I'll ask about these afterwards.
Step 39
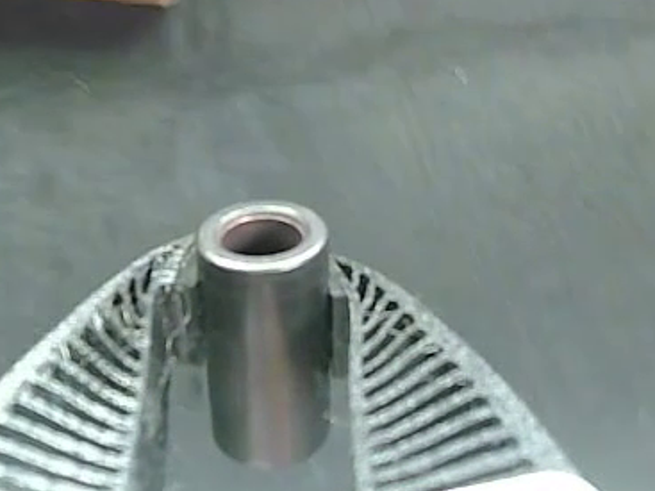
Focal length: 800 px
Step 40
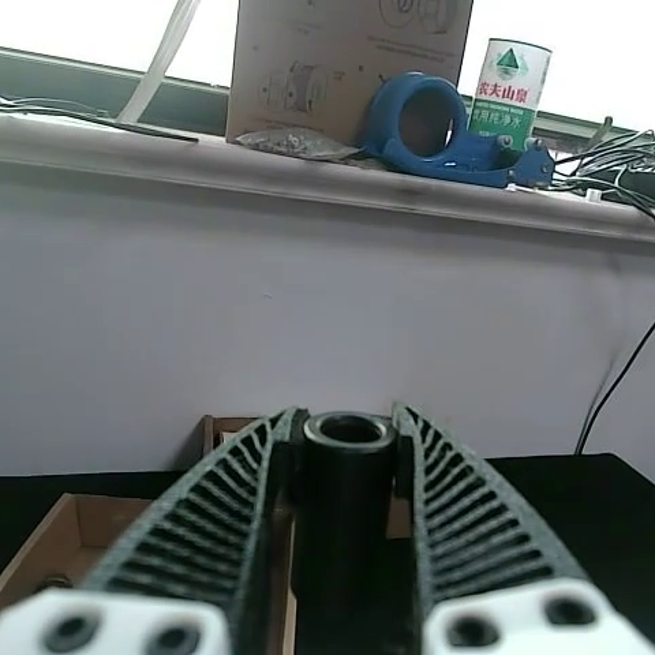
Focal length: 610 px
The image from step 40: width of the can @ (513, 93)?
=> 2.2 in.
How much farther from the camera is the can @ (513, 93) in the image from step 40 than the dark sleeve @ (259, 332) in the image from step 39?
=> 16.4 in.
